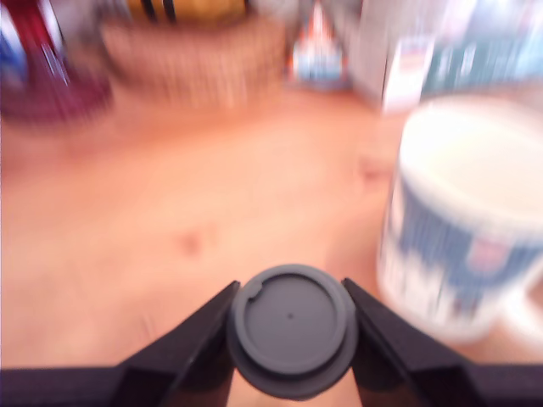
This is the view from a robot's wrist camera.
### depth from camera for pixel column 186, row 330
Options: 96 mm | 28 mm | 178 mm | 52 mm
96 mm

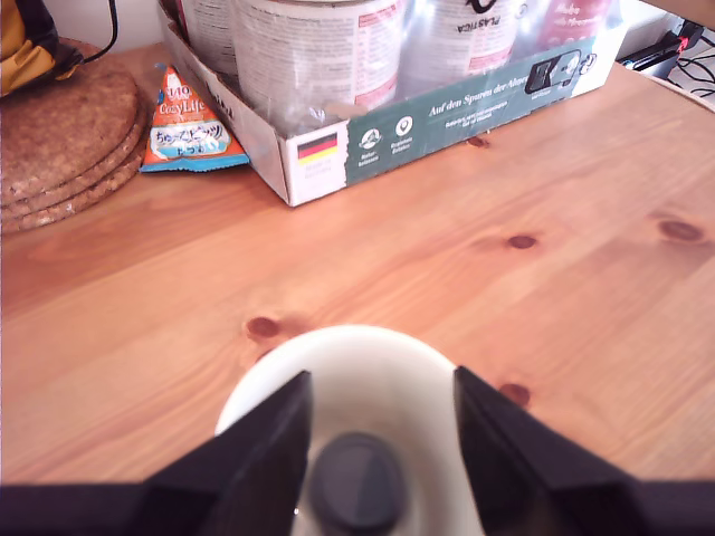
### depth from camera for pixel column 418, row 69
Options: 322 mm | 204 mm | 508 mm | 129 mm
322 mm

